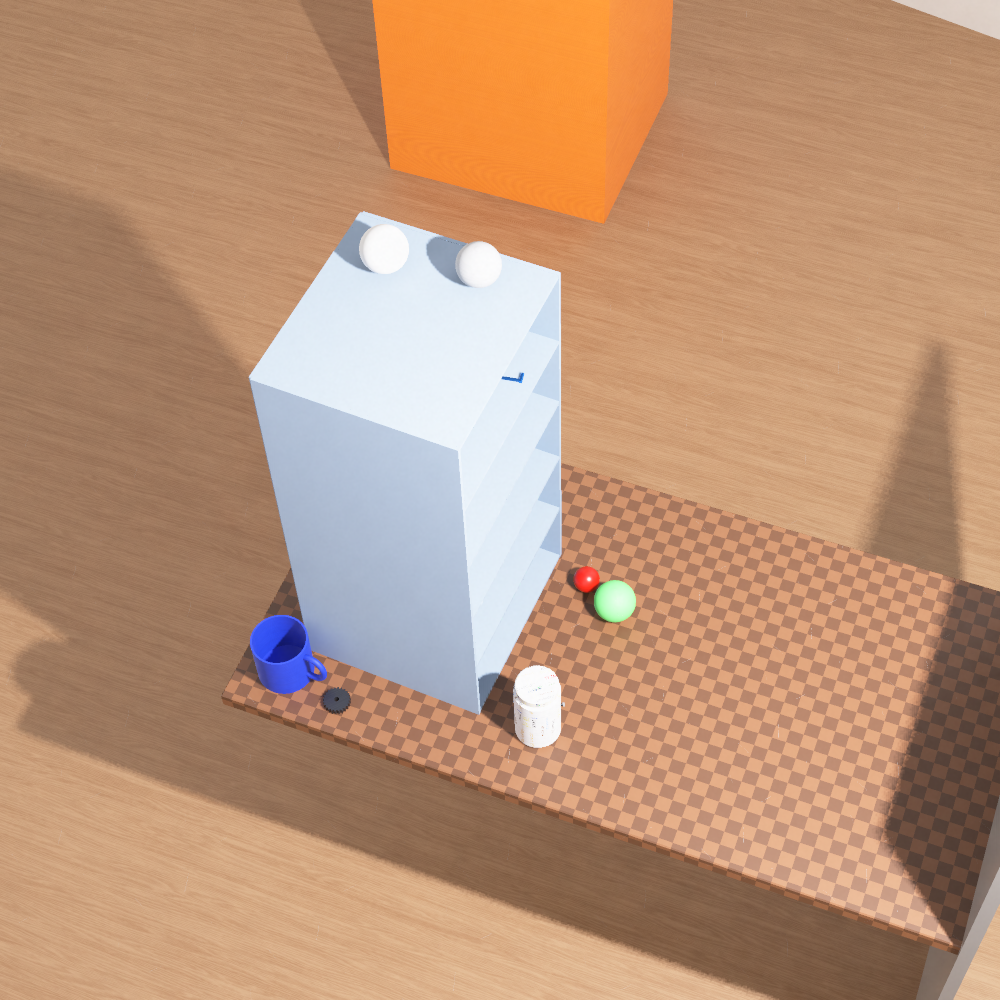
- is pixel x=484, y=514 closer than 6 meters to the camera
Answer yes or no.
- yes
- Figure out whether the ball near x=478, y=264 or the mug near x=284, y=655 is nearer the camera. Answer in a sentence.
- The ball is nearer.
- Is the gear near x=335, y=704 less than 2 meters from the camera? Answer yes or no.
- no
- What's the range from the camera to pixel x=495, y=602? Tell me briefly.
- 2.79 meters from the camera.
